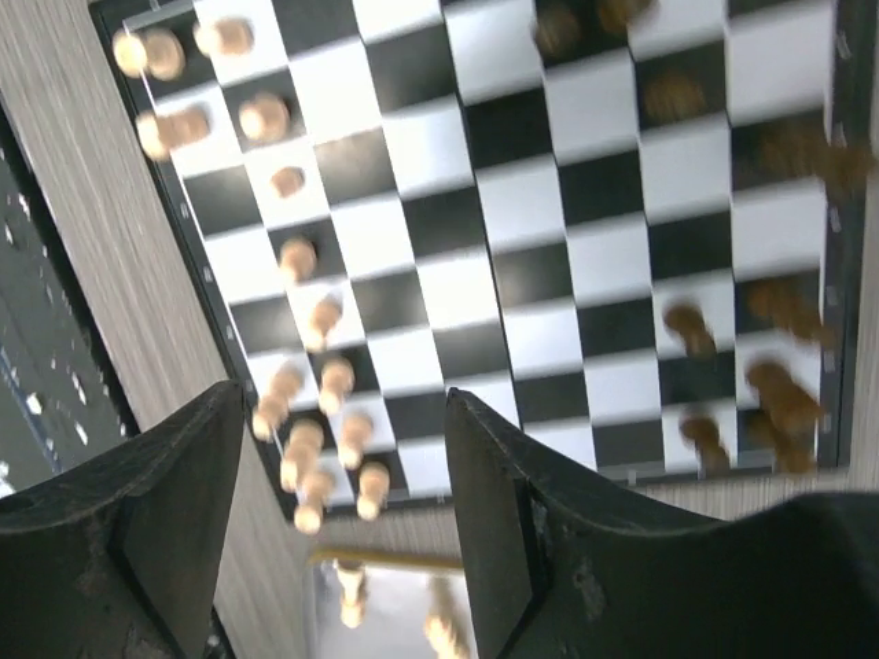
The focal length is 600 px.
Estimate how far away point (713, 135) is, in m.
0.224
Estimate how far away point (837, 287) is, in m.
0.239
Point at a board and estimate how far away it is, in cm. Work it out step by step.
Pixel: (517, 213)
Edges: (186, 257), (860, 257)
Apparent span = 860 - 186 = 674 px
Actual span ≈ 28.7 cm
Distance from the camera = focal length × actual span / apparent span = 600 × 28.7 / 674 = 25.5 cm
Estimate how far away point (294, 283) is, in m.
0.281
